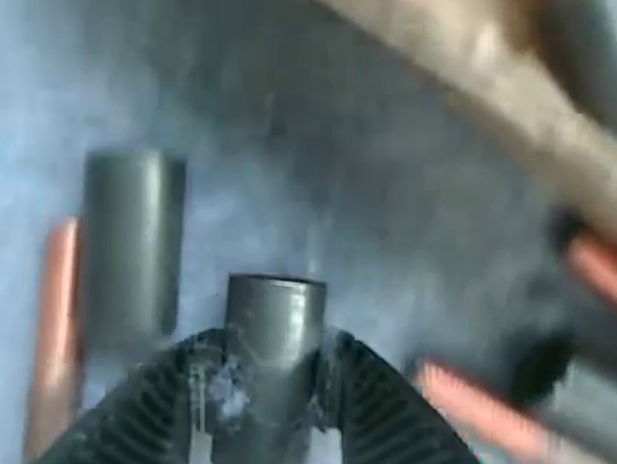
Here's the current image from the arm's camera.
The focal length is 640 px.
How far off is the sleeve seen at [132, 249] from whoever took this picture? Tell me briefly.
The range from the camera to the sleeve seen at [132, 249] is 11.2 cm.
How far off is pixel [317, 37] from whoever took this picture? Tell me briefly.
The range from the camera to pixel [317, 37] is 12.0 cm.
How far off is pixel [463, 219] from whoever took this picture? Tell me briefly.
The range from the camera to pixel [463, 219] is 12.4 cm.
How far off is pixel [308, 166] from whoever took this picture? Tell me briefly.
The range from the camera to pixel [308, 166] is 12.4 cm.
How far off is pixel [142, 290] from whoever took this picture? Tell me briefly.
The range from the camera to pixel [142, 290] is 11.3 cm.
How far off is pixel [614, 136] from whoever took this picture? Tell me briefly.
The range from the camera to pixel [614, 136] is 10.5 cm.
